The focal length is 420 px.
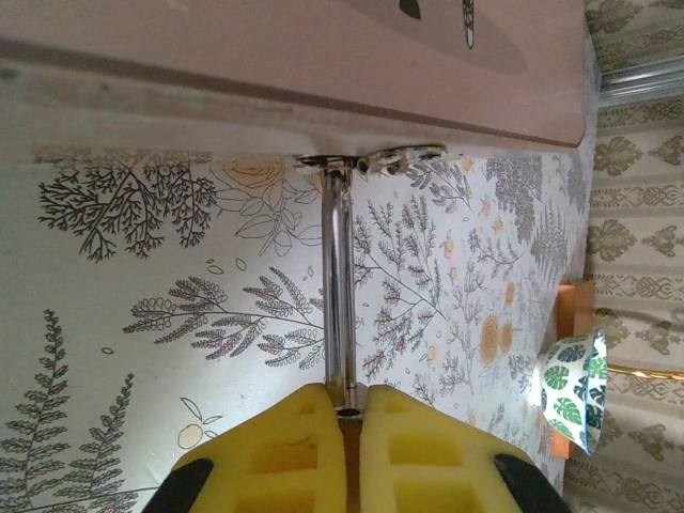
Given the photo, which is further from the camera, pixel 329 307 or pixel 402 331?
pixel 402 331

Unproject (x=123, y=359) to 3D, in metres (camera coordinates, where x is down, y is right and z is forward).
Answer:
(0.029, -0.063, 0.116)

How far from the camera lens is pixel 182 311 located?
0.129m

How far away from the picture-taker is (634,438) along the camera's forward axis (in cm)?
57.3

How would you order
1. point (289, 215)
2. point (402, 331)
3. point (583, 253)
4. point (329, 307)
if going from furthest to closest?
point (583, 253) > point (402, 331) > point (289, 215) > point (329, 307)

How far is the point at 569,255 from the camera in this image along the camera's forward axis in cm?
53.5

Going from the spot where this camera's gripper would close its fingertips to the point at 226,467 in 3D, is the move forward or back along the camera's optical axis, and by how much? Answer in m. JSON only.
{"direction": "back", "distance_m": 0.032}

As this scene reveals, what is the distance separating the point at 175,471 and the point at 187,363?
0.244 feet

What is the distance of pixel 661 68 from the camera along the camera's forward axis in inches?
24.92

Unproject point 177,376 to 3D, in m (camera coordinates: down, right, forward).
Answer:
(0.037, -0.052, 0.129)

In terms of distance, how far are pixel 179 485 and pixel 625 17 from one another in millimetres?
742

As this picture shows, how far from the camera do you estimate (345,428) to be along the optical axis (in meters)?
0.081

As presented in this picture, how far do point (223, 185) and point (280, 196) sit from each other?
25 mm

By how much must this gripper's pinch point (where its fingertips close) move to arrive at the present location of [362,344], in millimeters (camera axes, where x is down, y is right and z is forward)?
(8, 6, 108)

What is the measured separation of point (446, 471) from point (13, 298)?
10.2 cm

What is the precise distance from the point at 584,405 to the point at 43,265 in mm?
414

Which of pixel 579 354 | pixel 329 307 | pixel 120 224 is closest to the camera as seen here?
pixel 329 307

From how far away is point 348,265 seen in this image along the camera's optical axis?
0.292 ft

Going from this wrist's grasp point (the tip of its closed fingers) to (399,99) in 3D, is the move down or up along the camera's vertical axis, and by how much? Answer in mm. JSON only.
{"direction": "up", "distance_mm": 59}

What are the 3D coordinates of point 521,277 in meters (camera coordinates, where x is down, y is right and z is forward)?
(0.019, 0.163, 0.387)

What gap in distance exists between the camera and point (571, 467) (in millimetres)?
607

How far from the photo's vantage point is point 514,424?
39.1 cm

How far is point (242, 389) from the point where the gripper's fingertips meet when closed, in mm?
68

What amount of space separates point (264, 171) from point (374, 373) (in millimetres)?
117

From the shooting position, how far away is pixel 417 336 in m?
0.242

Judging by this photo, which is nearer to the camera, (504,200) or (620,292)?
(504,200)

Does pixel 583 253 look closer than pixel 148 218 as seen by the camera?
No
